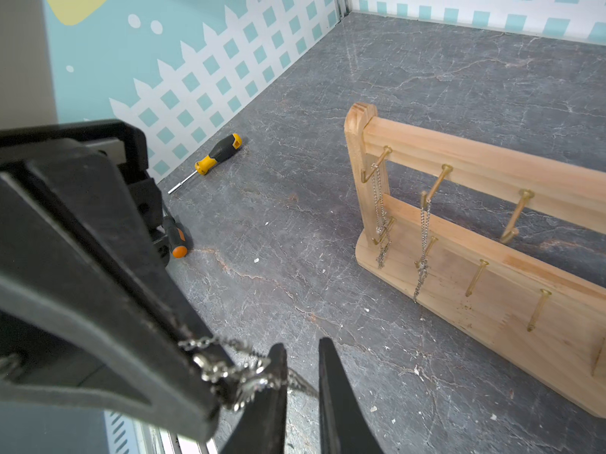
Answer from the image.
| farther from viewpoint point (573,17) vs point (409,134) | point (573,17) |
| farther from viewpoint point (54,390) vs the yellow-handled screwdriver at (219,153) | the yellow-handled screwdriver at (219,153) |
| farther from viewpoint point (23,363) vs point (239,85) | point (239,85) |
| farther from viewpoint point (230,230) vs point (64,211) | point (230,230) |
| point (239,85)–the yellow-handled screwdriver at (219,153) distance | 24 centimeters |
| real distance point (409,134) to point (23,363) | 20 centimeters |
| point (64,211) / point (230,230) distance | 37 centimeters |
